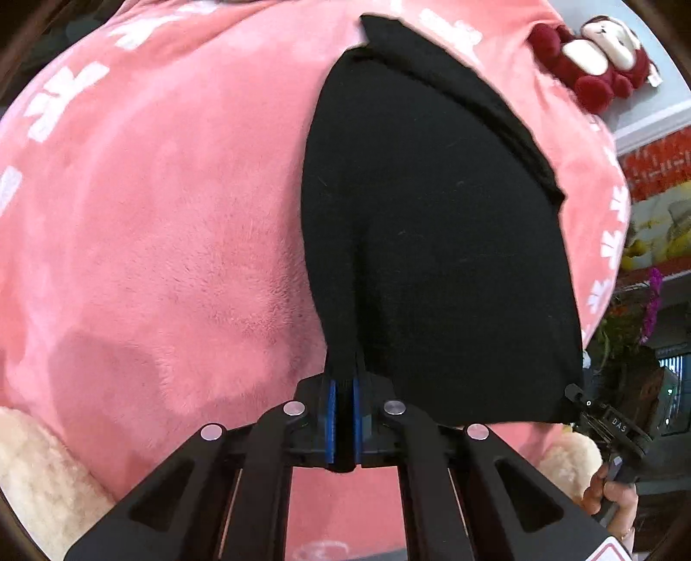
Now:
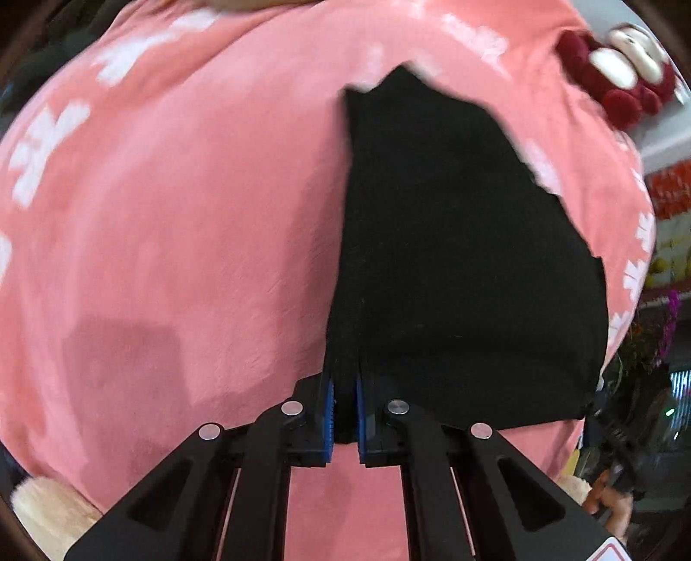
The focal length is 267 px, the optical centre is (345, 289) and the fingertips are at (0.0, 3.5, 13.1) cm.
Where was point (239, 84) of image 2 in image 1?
[243, 51]
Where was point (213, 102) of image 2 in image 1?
[221, 65]
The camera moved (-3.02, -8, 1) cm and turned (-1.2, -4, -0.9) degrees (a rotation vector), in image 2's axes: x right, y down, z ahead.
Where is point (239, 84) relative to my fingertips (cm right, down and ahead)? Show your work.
Same point in image 1: (243, 51)
Lens distortion: too large to triangulate
Depth by eye ≈ 16.5 cm
Right of the camera ≈ -9.2 cm
Down from the camera ≈ -17.7 cm
Offset = (right, down, depth) - fingertips = (-9.2, -17.7, 16.5) - (0.0, 3.5, 13.1) = (-9.2, -21.2, 3.4) cm
Between the fingers? no
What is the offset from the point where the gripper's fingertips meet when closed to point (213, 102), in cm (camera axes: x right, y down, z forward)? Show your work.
Same point in image 1: (221, 65)
Lens distortion: too large to triangulate
Depth by eye ≈ 15.6 cm
Right of the camera ≈ -10.7 cm
Down from the camera ≈ -15.1 cm
Offset = (right, down, depth) - fingertips = (-10.7, -15.1, 15.6) - (0.0, 3.5, 13.1) = (-10.7, -18.6, 2.5) cm
Between the fingers? no
